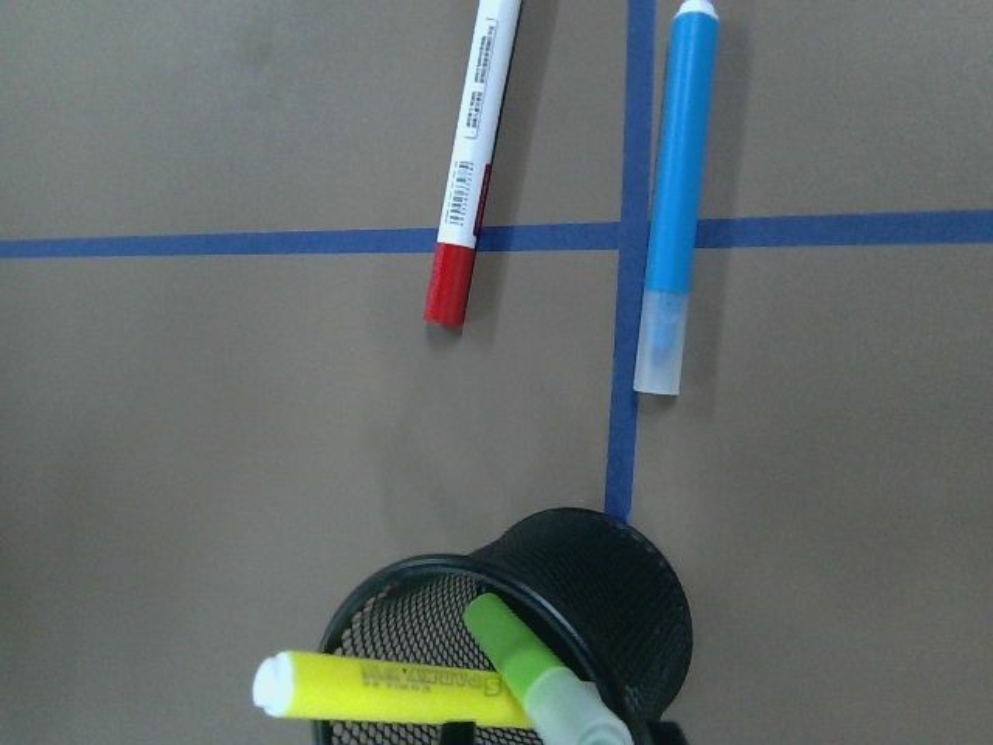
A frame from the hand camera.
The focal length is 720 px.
Supposing the image were spun a quarter turn four times, would the yellow pen at (x=298, y=683) lie to the right or left of the blue pen at (x=694, y=27)?
Answer:
left
Starting your eye at the yellow pen at (x=298, y=683) in the image and moving it to the blue pen at (x=694, y=27), does your gaze move right or left?
Answer:
right
